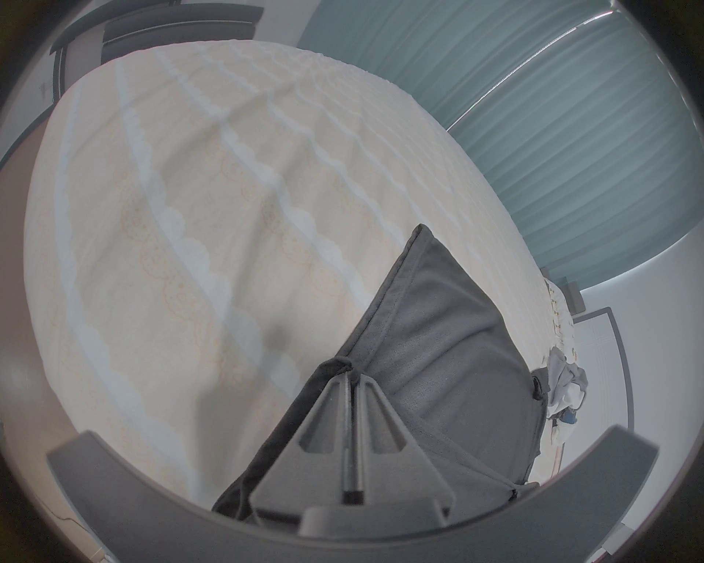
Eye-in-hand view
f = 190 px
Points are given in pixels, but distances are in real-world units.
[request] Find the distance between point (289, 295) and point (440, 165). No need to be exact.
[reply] 18 inches
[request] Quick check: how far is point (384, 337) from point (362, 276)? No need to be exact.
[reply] 2 inches
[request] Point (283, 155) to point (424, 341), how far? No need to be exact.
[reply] 8 inches
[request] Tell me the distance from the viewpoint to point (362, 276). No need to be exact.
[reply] 6 inches
